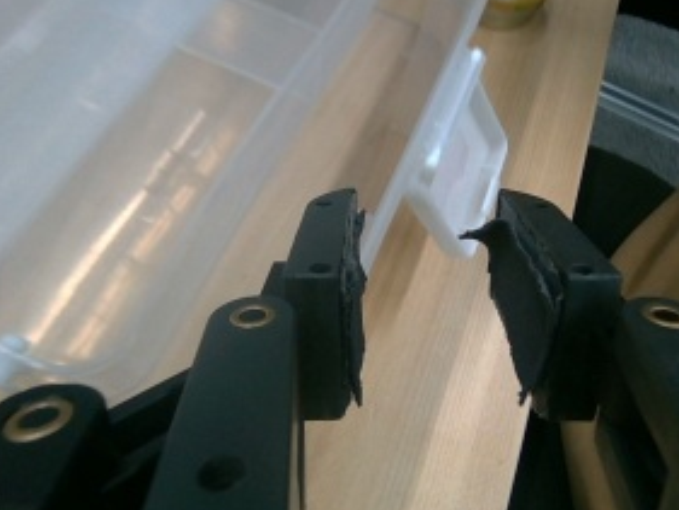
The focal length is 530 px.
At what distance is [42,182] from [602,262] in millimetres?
267

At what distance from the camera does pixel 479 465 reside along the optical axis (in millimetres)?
230

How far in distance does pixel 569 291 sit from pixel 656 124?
55.61 inches

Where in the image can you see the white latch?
[462,175]

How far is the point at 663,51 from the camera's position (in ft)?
4.378

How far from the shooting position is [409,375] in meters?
0.244

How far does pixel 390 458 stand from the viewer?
0.228 meters

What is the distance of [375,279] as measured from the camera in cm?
26.2

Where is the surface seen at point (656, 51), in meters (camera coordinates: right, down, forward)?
(0.860, -0.552, 1.331)

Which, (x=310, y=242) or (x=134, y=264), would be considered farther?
(x=134, y=264)

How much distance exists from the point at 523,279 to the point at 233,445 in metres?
0.059

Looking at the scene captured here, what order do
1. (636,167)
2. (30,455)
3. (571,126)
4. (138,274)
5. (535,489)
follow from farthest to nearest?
(636,167) > (571,126) > (535,489) > (138,274) > (30,455)

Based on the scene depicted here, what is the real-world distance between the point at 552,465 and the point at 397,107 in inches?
9.08

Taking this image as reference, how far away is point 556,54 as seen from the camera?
13.74 inches

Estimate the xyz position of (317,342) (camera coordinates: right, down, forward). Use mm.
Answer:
(-3, 14, 83)

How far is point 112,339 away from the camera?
238 mm

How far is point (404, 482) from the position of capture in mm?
224

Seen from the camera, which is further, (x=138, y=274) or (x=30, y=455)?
(x=138, y=274)
